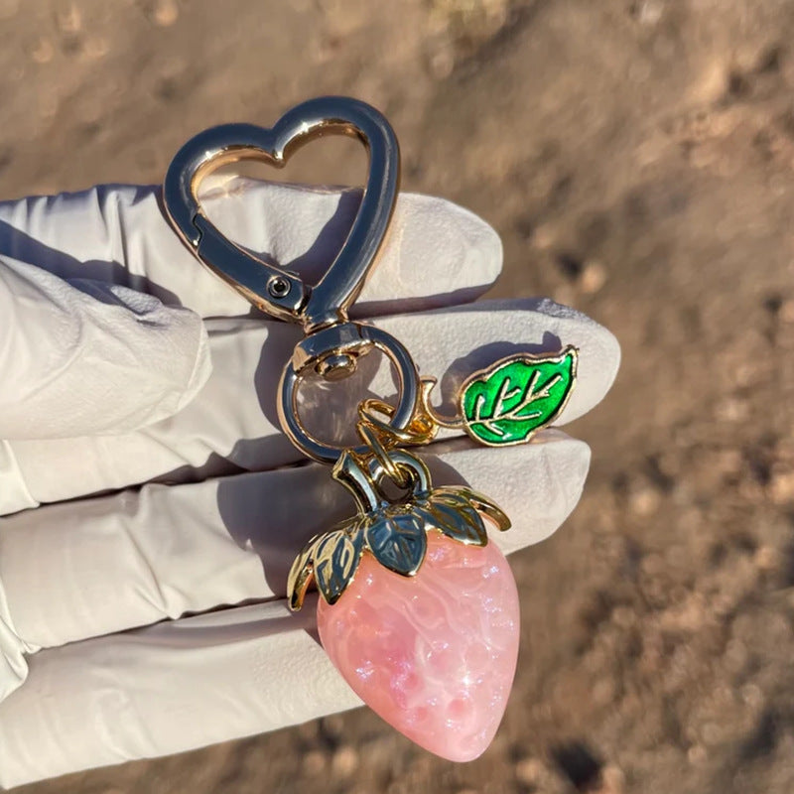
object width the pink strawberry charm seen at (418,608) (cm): 2.8
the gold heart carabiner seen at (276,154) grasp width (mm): 35
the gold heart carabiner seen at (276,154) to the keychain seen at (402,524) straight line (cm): 6.2
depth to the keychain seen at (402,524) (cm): 17.1
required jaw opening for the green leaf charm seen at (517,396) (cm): 1.2
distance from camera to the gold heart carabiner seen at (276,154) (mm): 188
